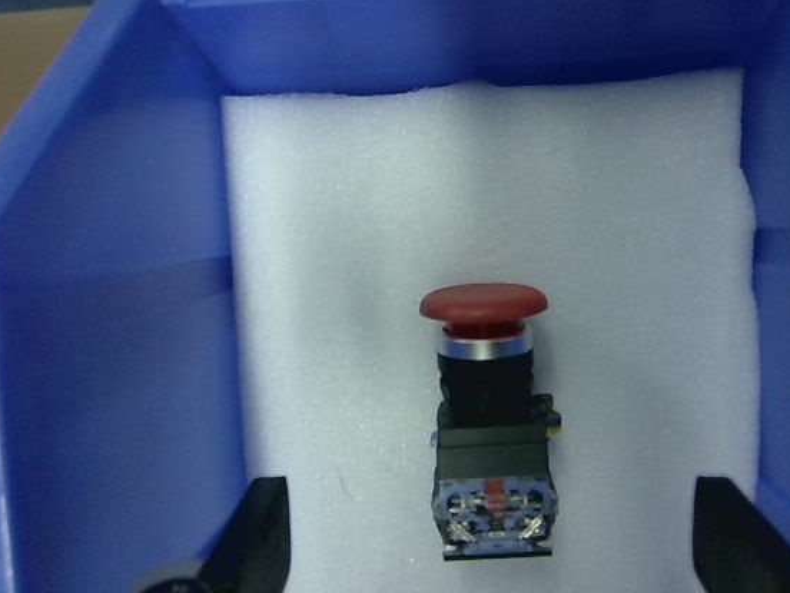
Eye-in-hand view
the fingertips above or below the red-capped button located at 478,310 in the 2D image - Below
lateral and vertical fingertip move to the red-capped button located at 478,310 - Left: 0.004m; up: 0.038m
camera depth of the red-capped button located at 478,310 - 0.185m
